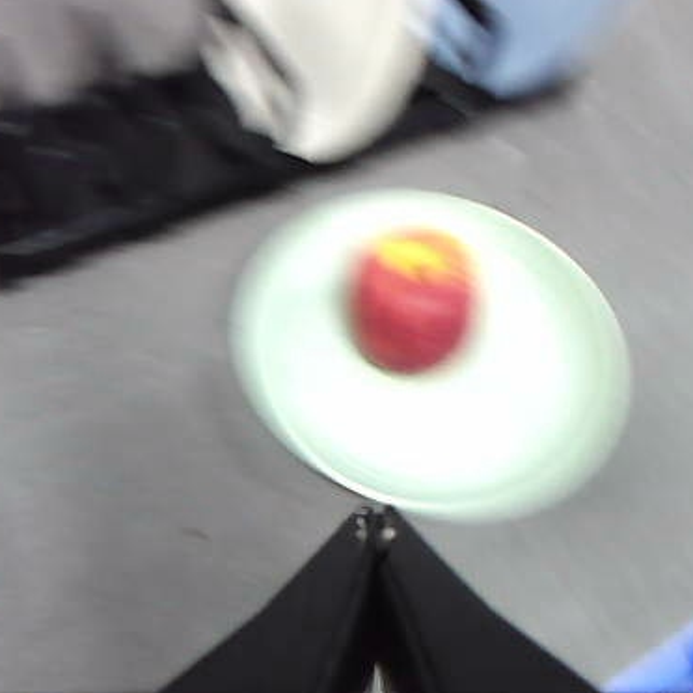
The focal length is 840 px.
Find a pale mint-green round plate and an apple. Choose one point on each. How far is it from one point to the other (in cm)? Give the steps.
Pale mint-green round plate: at (487, 436), depth ≈ 44.4 cm
Apple: at (412, 278), depth ≈ 42.1 cm
Difference in the image plane ≈ 9.0 cm
Depth difference = 44.4 − 42.1 = 2.3 cm
Straight-line distance = √(difference in the image plane² + depth difference²) = √(9.0² + 2.3²) = 9.3 cm
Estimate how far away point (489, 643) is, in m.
0.088
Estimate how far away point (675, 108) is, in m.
0.600
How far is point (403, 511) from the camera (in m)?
0.418
